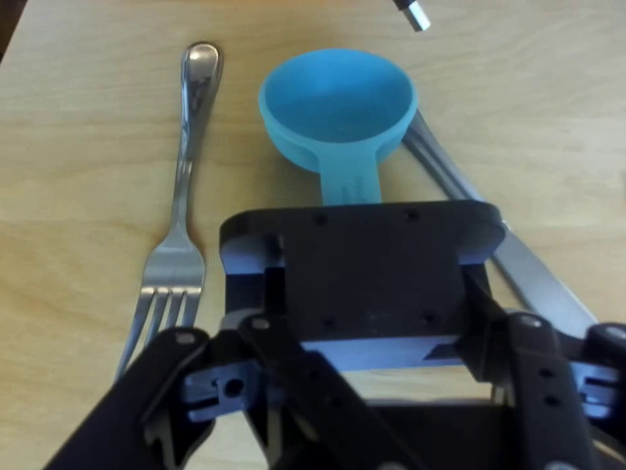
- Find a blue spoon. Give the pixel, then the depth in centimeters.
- x=338, y=98, 23.8 cm
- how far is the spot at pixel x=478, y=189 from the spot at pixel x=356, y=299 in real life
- It comes to 12.7 cm.
